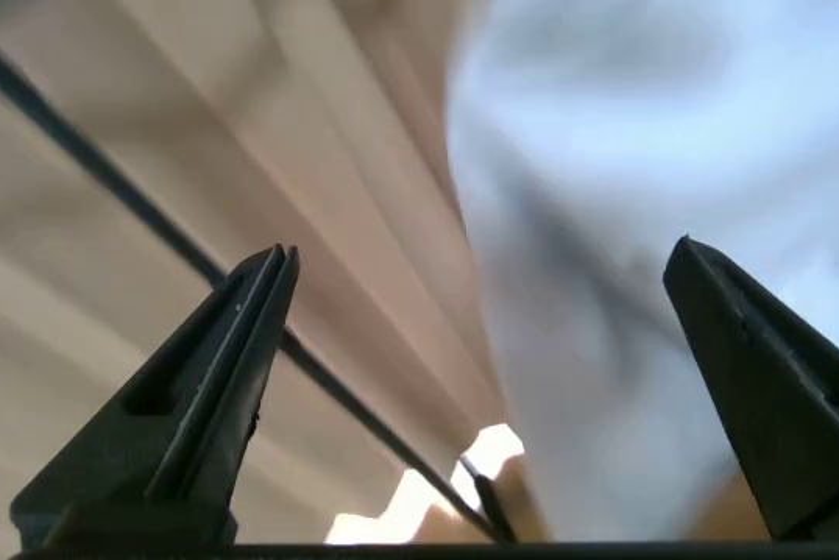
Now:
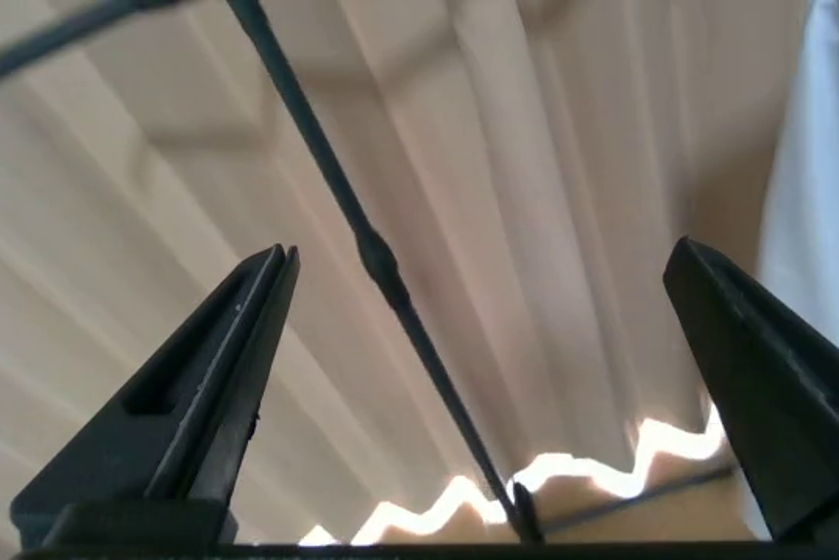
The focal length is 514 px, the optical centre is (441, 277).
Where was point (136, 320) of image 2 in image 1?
[2, 411]
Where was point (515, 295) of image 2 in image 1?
[415, 290]
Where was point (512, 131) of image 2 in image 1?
[363, 133]
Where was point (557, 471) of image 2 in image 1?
[502, 443]
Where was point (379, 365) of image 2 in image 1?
[295, 389]
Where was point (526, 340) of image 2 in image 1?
[438, 331]
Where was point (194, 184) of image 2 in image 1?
[21, 255]
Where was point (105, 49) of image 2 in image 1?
out of view
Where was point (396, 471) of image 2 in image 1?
[342, 486]
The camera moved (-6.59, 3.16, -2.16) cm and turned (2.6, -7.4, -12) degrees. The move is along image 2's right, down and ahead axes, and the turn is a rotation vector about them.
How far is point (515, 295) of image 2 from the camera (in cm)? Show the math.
In image 1: (415, 290)
Lens distortion: small
With the camera's turn undone = (415, 290) rotated by (-2.6, 7.4, 12) degrees = (476, 315)
Parallax in x = 476 − 515 = -39 px
Pixels from centre = 476 − 441 = 35 px
Depth = (focal length × move right − pixels from centre × move ahead) ÷ parallax = (514 × (-6.59) − 35 × (-2.16)) ÷ (-39) = (-3387.26 − (-75.6)) ÷ (-39) = -3311.66 ÷ (-39) = 84.9 cm
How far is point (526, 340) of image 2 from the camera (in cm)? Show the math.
In image 1: (438, 331)
Lens distortion: small
With the camera's turn undone = (438, 331) rotated by (-2.6, 7.4, 12) degrees = (491, 360)
Parallax in x = 491 − 526 = -35 px
Pixels from centre = 491 − 441 = 50 px
Depth = (focal length × move right − pixels from centre × move ahead) ÷ parallax = (514 × (-6.59) − 50 × (-2.16)) ÷ (-35) = (-3387.26 − (-108)) ÷ (-35) = -3279.26 ÷ (-35) = 93.7 cm
